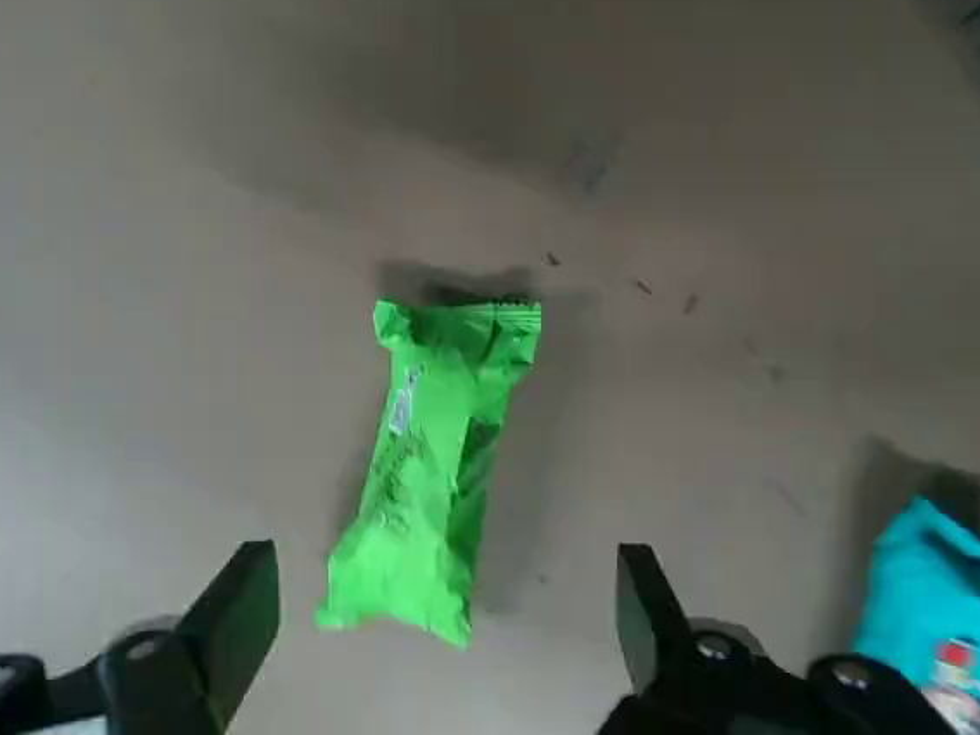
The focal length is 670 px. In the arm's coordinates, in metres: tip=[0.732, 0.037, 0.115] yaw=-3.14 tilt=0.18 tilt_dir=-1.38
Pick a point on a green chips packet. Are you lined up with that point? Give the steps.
Green chips packet: pixel (403, 562)
Spot straight below the gripper: (471, 496)
Gap right in the picture: about -0.023 m
Gap up in the picture: about -0.022 m
Picture right, in the arm's axes = (cos(yaw), sin(yaw)) = (cos(-3.14), sin(-3.14)) = (-1.000, -0.002)
Picture up, in the arm's axes = (-sin(yaw), cos(yaw)) = (0.002, -1.000)
Move = gap right * picture right + gap up * picture up = -0.023 * (-1.000, -0.002) + (-0.022) * (0.002, -1.000) = (0.023, 0.022) m
Target = tip + move = (0.732, 0.037) + (0.023, 0.022) = (0.755, 0.059) m
Distance to move = sqrt(0.023^2 + 0.022^2) = 0.032 m
Lined up (within 0.02 m)? 0.032 >= 0.02, so no
